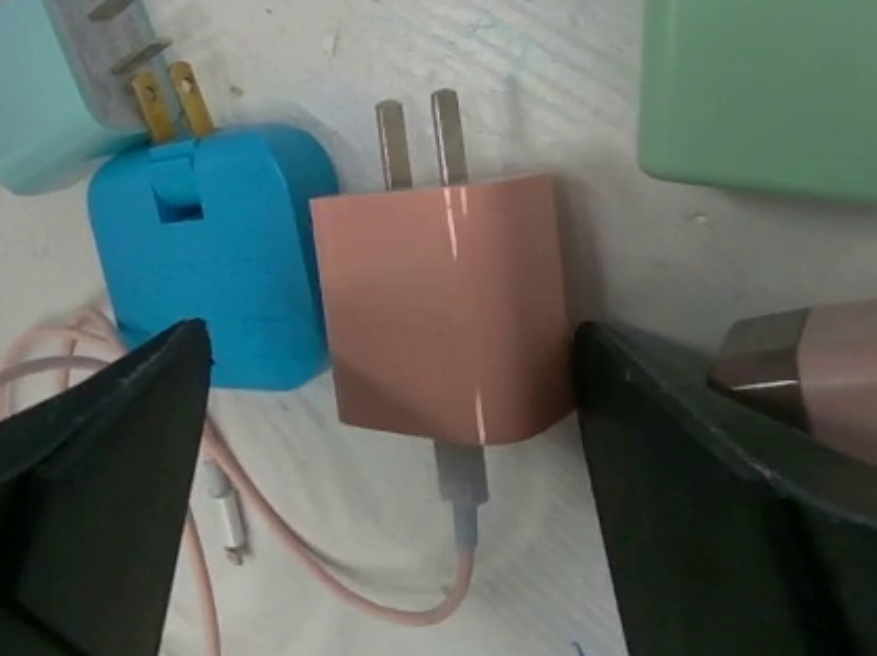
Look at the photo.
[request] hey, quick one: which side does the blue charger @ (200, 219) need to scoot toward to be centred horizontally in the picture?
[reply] right
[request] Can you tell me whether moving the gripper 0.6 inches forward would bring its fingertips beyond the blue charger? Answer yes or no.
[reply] no
